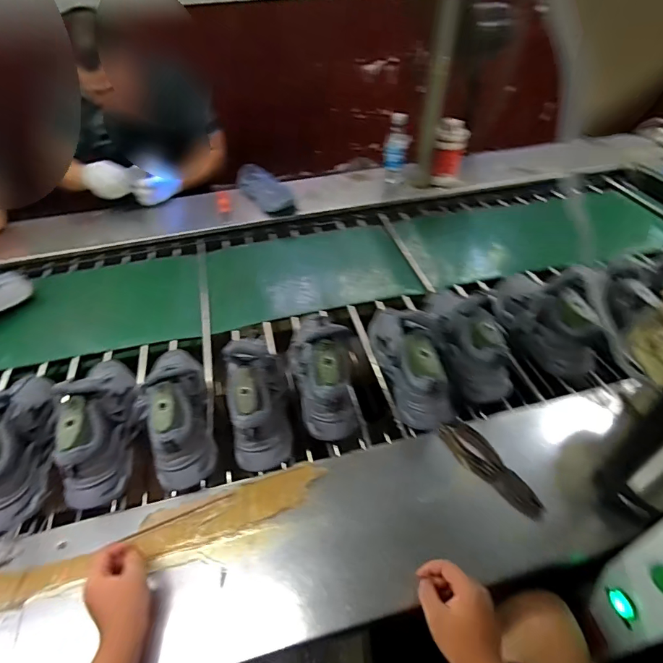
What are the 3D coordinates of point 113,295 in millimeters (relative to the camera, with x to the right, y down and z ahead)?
(-633, -104, 1218)

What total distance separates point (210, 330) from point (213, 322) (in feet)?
0.08

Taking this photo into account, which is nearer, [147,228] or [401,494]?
[401,494]

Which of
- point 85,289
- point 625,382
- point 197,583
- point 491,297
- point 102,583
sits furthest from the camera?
point 85,289

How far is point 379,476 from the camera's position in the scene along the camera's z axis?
2.237 feet

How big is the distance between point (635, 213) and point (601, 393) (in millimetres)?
992

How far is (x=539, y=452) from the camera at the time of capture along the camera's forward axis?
0.76 meters

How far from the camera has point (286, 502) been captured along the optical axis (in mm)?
649

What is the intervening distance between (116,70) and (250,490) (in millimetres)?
1329

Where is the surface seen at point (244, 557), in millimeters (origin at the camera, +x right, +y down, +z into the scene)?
(-124, 323, 592)

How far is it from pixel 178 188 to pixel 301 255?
1.983ft

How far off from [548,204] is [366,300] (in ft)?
3.15

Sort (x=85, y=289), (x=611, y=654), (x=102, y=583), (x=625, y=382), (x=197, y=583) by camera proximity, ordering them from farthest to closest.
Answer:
(x=85, y=289), (x=625, y=382), (x=611, y=654), (x=197, y=583), (x=102, y=583)

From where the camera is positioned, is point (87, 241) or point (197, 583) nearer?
point (197, 583)

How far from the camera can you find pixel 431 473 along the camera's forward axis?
2.248 feet

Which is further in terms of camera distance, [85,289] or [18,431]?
[85,289]

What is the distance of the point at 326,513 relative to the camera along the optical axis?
635mm

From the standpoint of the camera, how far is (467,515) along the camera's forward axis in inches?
24.71

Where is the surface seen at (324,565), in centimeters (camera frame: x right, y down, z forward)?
(-0.9, 32.9, 58.4)

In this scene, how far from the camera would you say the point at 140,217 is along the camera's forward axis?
1.51m

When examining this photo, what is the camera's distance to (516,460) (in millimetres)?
762

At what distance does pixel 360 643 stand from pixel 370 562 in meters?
0.73

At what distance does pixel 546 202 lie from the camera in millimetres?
1576
